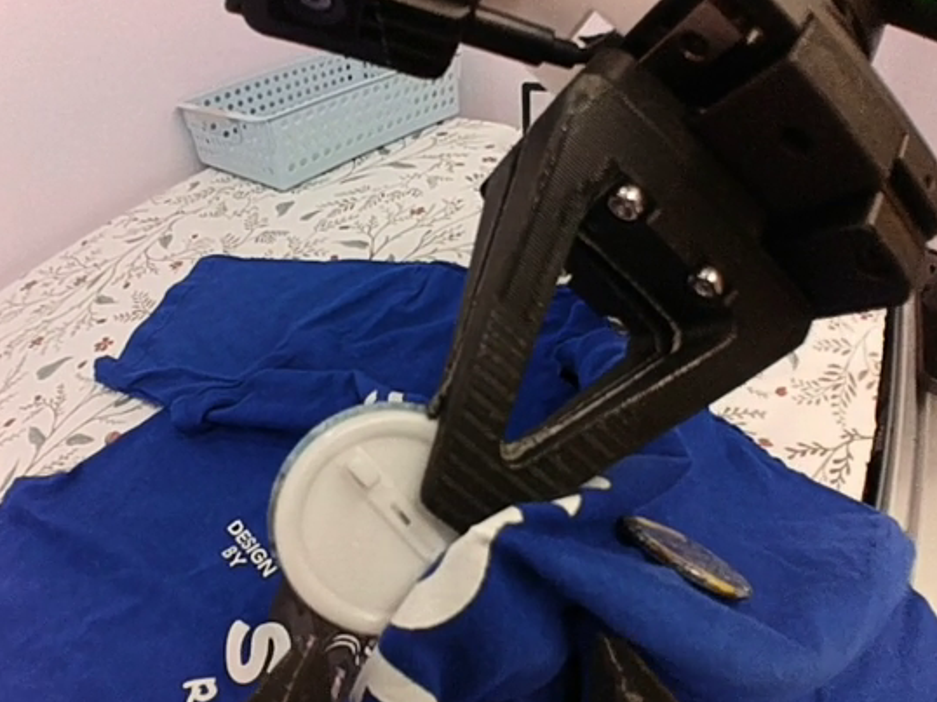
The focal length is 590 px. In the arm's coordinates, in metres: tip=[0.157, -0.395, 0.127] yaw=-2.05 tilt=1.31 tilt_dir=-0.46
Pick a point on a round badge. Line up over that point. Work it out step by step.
Round badge: at (356, 539)
Spot straight below the gripper: (459, 665)
Gap right in the picture ≈ -0.017 m
Gap up in the picture ≈ 0.018 m
Picture right, in the arm's axes = (cos(yaw), sin(yaw)) = (cos(-2.05), sin(-2.05)) = (-0.461, -0.887)
Picture up, in the arm's axes = (-sin(yaw), cos(yaw)) = (0.887, -0.461)
Move = gap right × picture right + gap up × picture up = -0.017 × (-0.461, -0.887) + 0.018 × (0.887, -0.461) = (0.024, 0.007) m
New position = tip + move = (0.157, -0.395) + (0.024, 0.007) = (0.181, -0.388) m
Distance to move = √(0.024² + 0.007²) = 0.025 m
Lined up before moving (within 0.02 m)? 0.025 ≥ 0.02, so no
